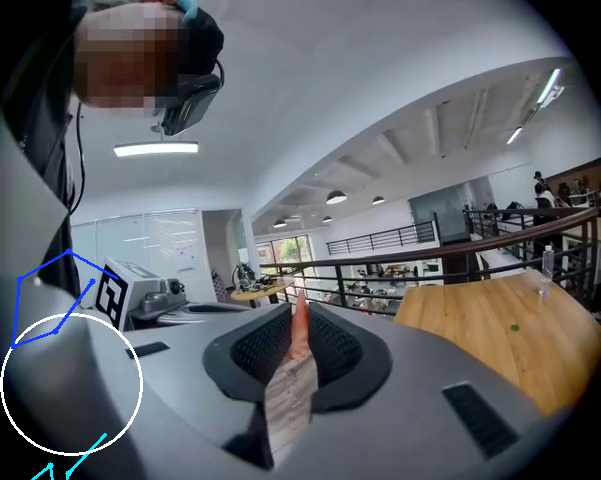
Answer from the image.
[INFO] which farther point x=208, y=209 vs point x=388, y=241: Point x=388, y=241
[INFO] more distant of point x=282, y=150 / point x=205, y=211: Point x=205, y=211
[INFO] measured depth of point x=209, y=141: 2.11 m
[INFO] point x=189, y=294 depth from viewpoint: 2.01 m
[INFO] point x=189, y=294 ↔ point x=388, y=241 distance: 6.73 m
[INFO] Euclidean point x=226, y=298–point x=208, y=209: 2.78 m
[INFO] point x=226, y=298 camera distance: 3.81 m
